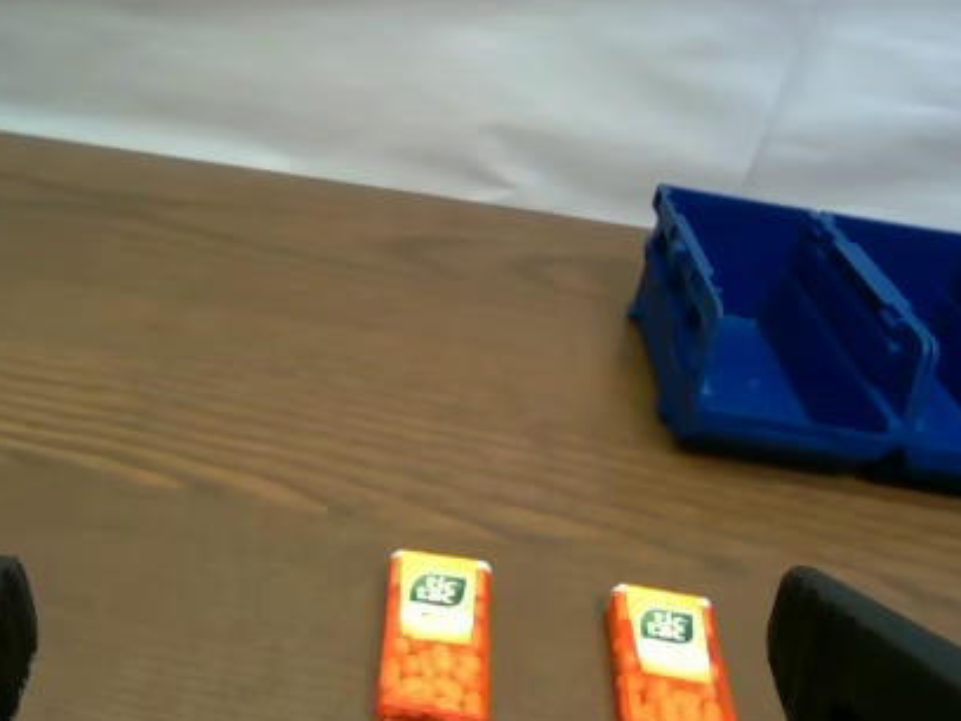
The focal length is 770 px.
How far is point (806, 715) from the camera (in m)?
0.083
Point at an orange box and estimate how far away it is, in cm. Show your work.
Position in the image: (436, 642)
Opposite edges: (385, 640), (488, 649)
Size in pixels = √((488 − 385)² + (649 − 640)²) = 103 px
Real size ≈ 3.6 cm
Distance = focal length × real size ÷ size in pixels = 770 × 3.6 ÷ 103 = 26.9 cm
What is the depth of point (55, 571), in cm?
28.3
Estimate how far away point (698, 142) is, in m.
0.576
